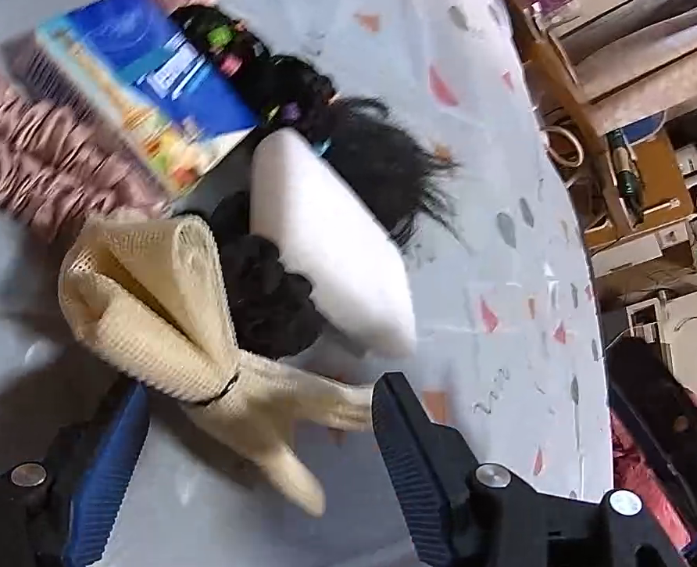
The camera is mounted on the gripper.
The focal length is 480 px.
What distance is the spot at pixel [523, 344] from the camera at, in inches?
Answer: 14.4 in
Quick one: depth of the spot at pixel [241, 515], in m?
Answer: 0.149 m
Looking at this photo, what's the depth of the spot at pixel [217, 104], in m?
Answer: 0.153 m
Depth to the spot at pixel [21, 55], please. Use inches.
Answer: 4.8 in
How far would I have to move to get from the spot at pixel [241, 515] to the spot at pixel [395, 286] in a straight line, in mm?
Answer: 106 mm
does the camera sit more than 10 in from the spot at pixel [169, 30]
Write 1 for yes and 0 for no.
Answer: 0
